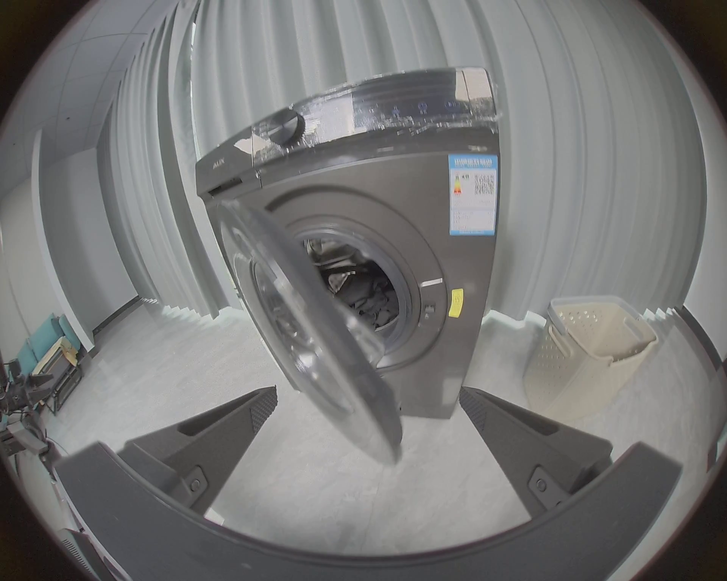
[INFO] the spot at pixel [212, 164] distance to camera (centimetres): 30.9
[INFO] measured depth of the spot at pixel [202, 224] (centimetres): 98.4
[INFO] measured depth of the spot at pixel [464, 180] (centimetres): 22.6
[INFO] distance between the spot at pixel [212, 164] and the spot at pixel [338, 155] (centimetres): 30.0
